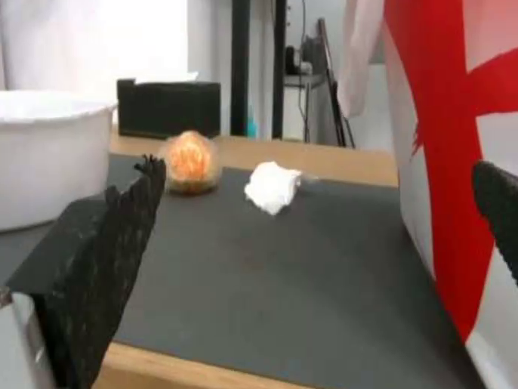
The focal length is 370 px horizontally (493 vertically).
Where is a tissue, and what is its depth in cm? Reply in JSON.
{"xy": [272, 186], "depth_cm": 50.6}
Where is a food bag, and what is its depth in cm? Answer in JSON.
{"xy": [189, 162], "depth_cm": 48.4}
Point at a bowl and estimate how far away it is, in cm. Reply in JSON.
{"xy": [13, 153], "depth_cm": 35.4}
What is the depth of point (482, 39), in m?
0.199
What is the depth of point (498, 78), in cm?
19.3
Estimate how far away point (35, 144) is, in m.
0.363
